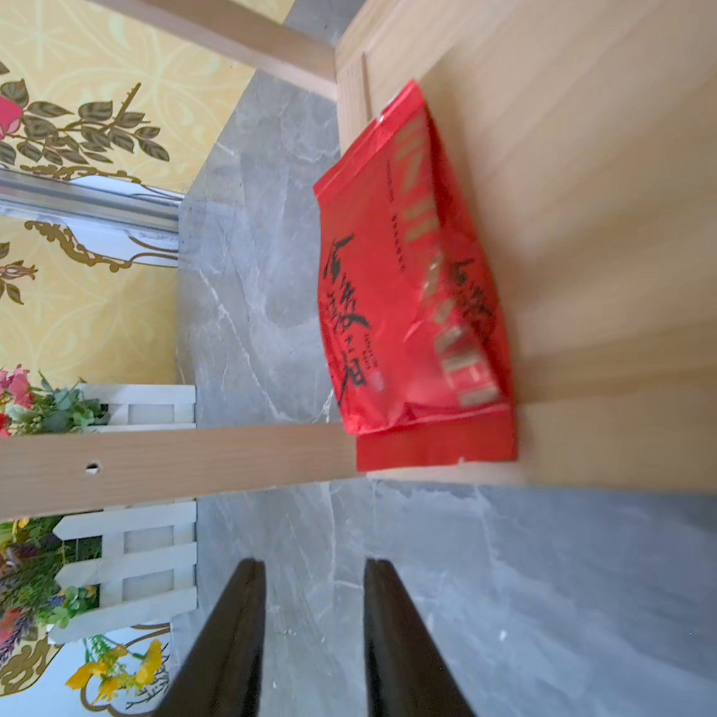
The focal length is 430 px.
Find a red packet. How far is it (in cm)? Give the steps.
Position in the image: (409, 305)
Endpoints: (376, 120), (436, 465)
Size in pixels = √((436 - 376)² + (465 - 120)²) = 350 px
Actual size ≈ 10.7 cm
Distance from the camera = focal length × actual size / size in pixels = 430 × 10.7 / 350 = 13.1 cm
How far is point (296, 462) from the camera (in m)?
0.146
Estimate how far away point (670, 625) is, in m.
0.101
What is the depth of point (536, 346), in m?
0.114
